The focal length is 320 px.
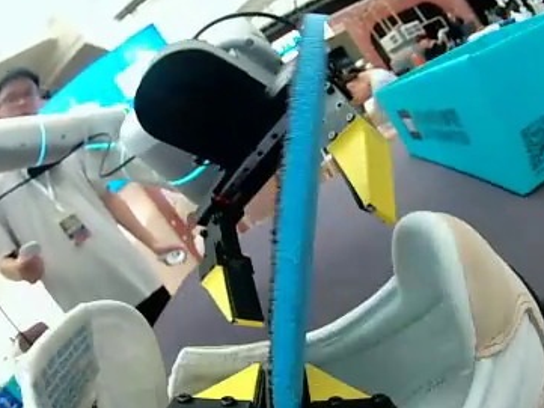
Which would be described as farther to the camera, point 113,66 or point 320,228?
point 113,66

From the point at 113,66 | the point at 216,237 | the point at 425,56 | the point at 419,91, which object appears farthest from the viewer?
the point at 425,56

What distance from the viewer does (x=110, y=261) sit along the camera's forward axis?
890 mm

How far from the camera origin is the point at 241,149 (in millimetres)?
212

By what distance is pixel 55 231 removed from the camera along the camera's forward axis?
798 mm

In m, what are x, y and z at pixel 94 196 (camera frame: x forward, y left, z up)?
(0.942, 0.590, 0.043)

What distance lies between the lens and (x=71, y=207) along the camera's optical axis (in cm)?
85.1

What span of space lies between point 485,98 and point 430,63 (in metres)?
0.377

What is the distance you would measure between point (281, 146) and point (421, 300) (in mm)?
128

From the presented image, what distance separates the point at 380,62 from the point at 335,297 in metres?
6.899

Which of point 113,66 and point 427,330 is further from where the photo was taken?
point 113,66

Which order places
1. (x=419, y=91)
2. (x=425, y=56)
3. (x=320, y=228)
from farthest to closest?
(x=425, y=56), (x=320, y=228), (x=419, y=91)

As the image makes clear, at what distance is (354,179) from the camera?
118 millimetres

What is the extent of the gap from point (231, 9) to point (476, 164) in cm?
668.3

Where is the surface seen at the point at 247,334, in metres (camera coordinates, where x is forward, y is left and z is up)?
(0.351, 0.029, -0.153)

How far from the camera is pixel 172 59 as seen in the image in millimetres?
166

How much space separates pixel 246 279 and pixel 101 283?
87.3 centimetres

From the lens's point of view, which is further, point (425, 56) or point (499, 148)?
point (425, 56)

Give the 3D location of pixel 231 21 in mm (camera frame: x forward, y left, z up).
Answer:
(262, 39, 173)

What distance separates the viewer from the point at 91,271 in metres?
0.845

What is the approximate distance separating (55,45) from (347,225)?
19.473 feet

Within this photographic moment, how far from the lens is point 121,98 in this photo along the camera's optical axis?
1362mm

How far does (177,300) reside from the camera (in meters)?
0.703
